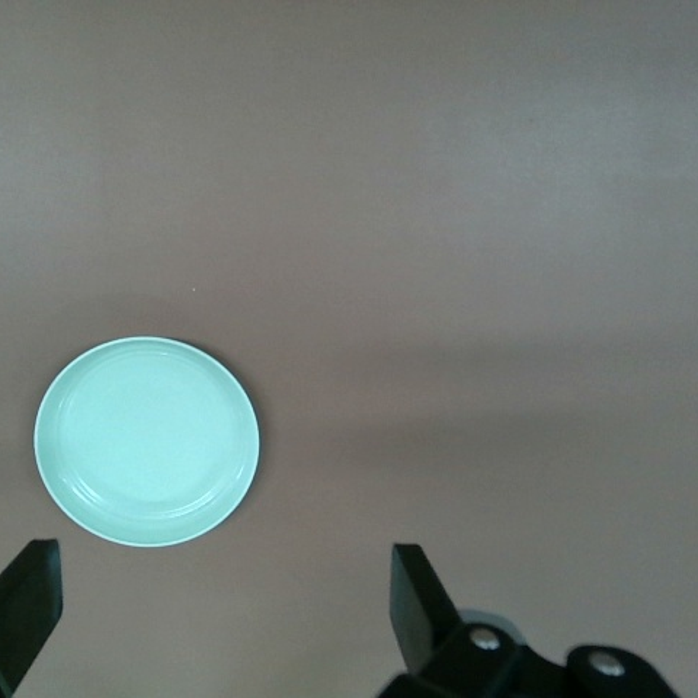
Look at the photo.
Query: How much further along its pointing direction must the tool tip go to reach the level of the plate at (146,428)? Reply in plain English.
Result: 35.6 cm or so.
Query: Check: the plate at (146,428) lies to the left of the end effector? Yes or no?
Result: Yes.
